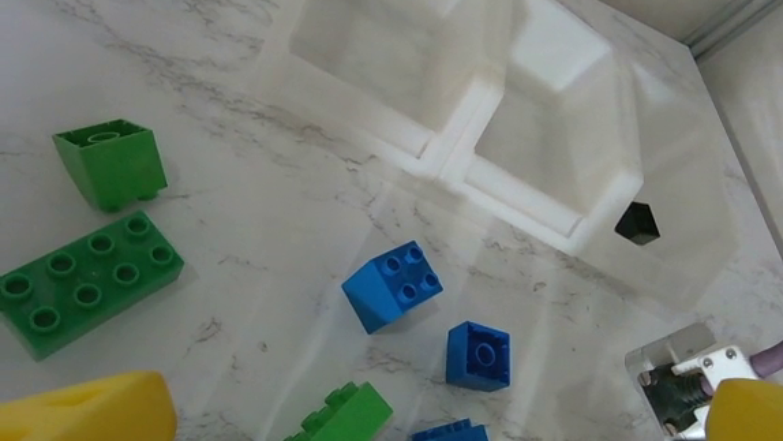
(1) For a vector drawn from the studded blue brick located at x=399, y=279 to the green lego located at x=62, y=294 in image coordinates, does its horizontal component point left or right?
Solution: left
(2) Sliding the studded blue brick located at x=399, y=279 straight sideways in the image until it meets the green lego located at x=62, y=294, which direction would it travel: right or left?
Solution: left
